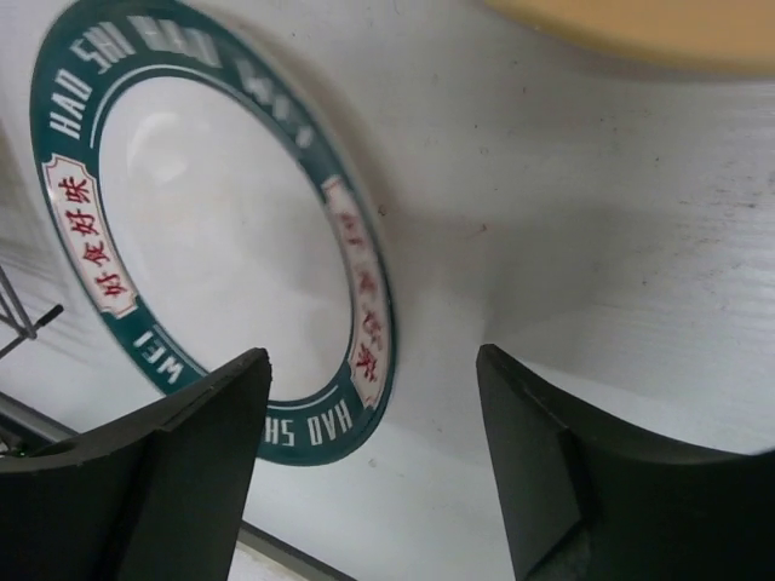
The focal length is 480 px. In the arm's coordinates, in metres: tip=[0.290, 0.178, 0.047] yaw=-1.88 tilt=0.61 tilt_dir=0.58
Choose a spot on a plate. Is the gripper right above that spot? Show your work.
Plate: at (206, 196)
Going straight down, the gripper lands at: (392, 335)
Gap right in the image ≈ -0.076 m
Gap up in the image ≈ 0.038 m
Image right, in the arm's axes = (cos(yaw), sin(yaw)) = (cos(-1.88), sin(-1.88)) = (-0.304, -0.953)
Image up, in the arm's axes = (-sin(yaw), cos(yaw)) = (0.953, -0.304)
Move = gap right · image right + gap up · image up = -0.076 · (-0.304, -0.953) + 0.038 · (0.953, -0.304) = (0.059, 0.061) m
New position = tip + move = (0.290, 0.178) + (0.059, 0.061) = (0.349, 0.239) m
Length of the move = √(0.059² + 0.061²) = 0.085 m
Lined up (within 0.02 m)? 0.085 ≥ 0.02, so no
